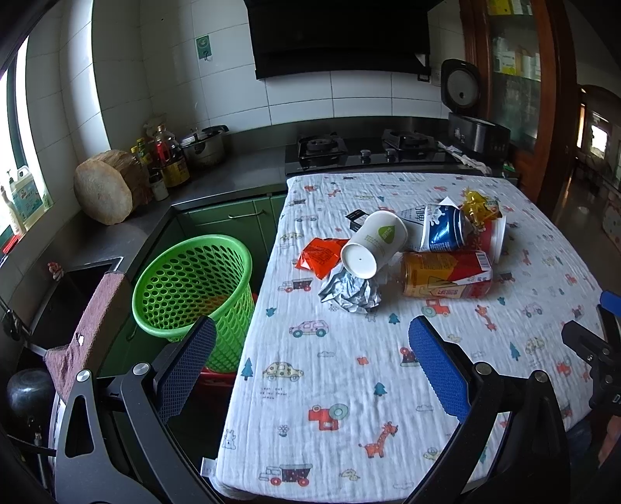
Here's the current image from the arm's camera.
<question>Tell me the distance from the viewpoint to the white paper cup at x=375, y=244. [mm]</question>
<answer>285 mm</answer>
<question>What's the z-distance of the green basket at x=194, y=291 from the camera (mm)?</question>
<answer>562 mm</answer>
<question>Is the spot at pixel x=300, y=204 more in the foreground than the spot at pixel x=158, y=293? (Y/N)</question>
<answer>N</answer>
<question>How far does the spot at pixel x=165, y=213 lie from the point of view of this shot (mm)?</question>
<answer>721 mm</answer>
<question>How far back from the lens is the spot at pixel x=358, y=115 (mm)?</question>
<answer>1116 mm</answer>
